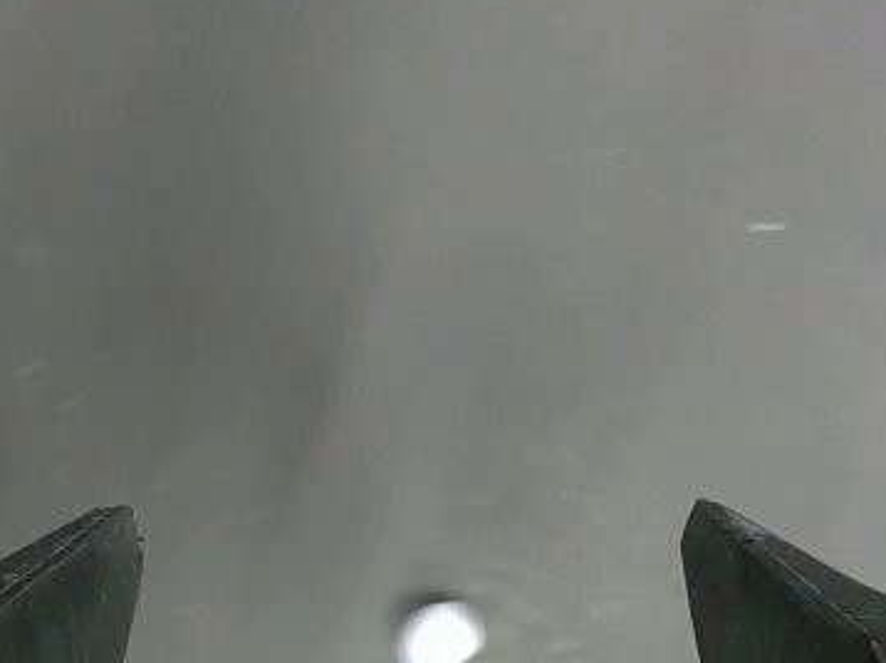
[request] Please report the distance between the fingertips and the tiny white earbud @ (441, 639). [meters]
[reply] Roughly 0.096 m.
